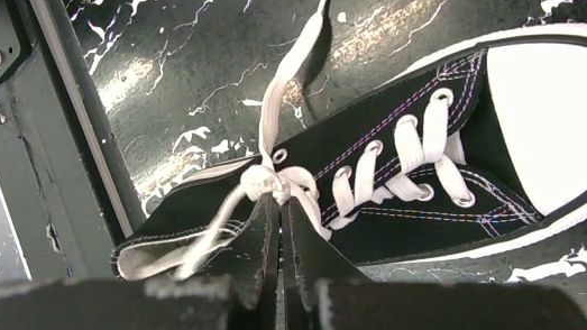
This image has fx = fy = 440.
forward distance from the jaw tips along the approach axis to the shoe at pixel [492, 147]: 26 mm
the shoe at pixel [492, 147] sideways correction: 81 mm to the right
